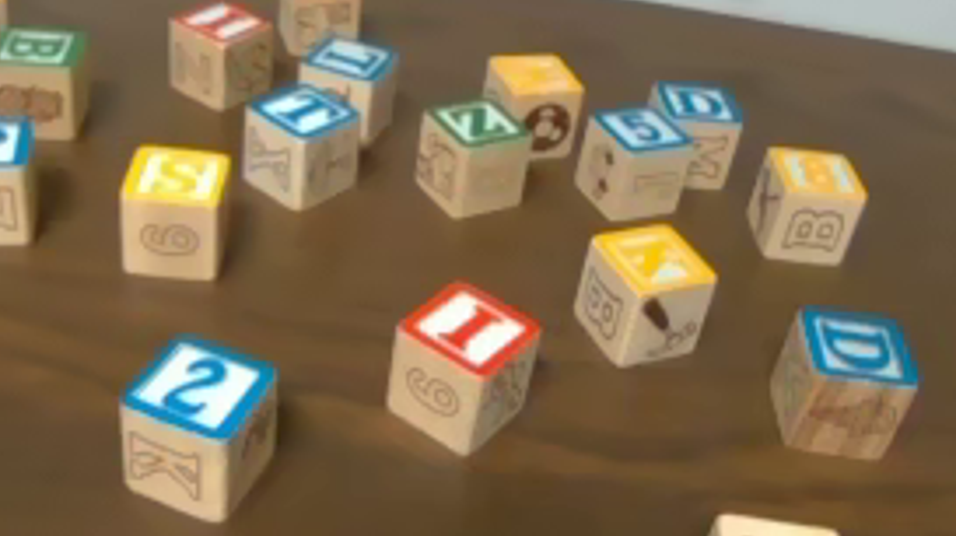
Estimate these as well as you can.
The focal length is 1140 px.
The block seen at (204, 397) has a depth from the camera of 27.9 cm.
The real-world width of the block seen at (204, 397) is close to 4.1 cm.
